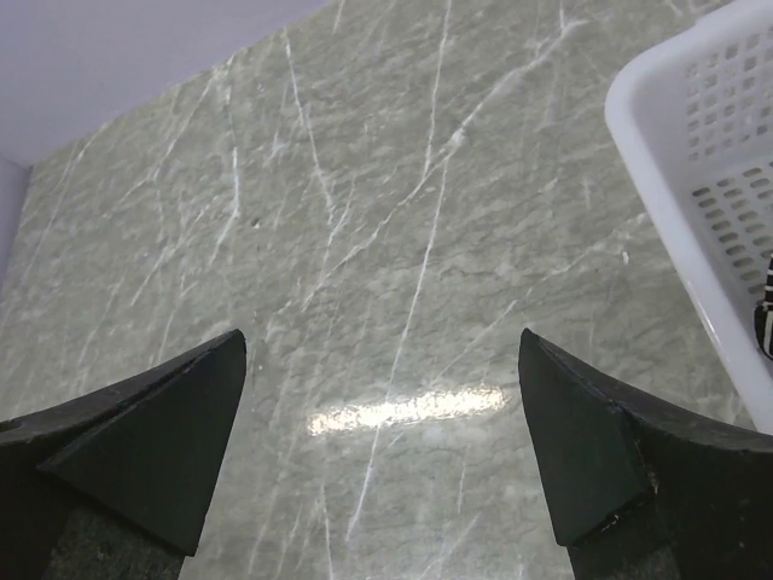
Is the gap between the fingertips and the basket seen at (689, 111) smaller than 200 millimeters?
No.
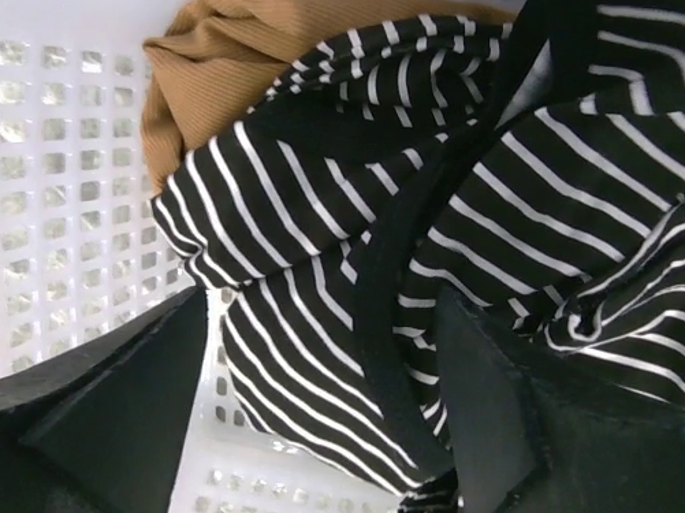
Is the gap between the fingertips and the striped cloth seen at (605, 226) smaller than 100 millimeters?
Yes.
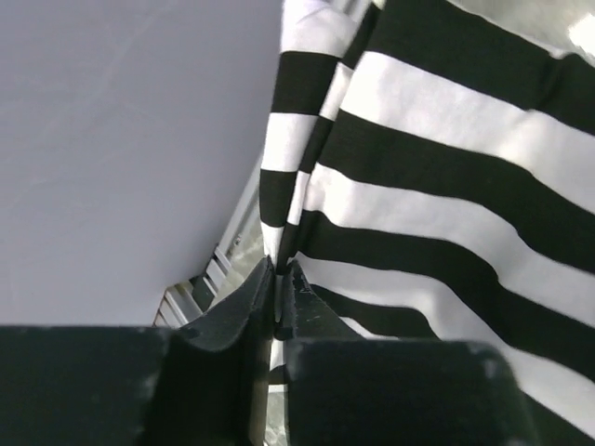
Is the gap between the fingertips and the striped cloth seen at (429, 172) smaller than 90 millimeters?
Yes.
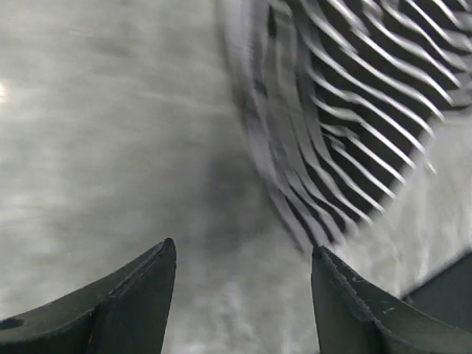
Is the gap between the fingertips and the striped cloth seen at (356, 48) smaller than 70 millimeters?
No.
